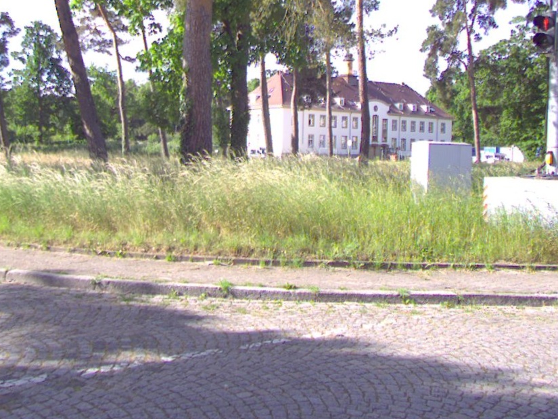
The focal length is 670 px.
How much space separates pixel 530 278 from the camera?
28.3 feet

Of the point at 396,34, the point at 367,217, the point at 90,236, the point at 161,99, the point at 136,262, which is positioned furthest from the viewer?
the point at 161,99

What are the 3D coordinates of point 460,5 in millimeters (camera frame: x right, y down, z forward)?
(19566, -21541, 75293)

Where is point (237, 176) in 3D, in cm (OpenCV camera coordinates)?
(-69, -52, 1097)

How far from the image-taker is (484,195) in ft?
34.5

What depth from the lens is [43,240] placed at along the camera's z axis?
9147 mm

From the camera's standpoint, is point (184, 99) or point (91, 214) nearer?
point (91, 214)

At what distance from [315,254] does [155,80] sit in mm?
12820

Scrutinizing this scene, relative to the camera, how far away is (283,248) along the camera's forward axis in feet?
29.7

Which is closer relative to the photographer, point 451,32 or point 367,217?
point 367,217

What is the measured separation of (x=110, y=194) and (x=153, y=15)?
1377cm

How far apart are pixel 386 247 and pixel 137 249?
10.9 ft

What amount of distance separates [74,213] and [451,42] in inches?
2790

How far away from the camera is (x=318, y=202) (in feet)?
32.4

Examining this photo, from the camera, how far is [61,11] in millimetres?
16981

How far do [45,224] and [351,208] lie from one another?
4.42 m

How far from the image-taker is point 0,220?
9.71 m

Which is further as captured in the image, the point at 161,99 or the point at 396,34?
the point at 161,99

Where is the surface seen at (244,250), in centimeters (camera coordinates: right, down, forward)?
(-48, 52, 896)

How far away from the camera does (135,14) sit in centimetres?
2040

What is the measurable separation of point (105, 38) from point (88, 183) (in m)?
50.5

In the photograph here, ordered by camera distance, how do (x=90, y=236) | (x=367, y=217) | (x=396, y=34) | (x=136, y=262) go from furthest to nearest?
(x=396, y=34) → (x=367, y=217) → (x=90, y=236) → (x=136, y=262)

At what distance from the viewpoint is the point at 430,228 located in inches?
384
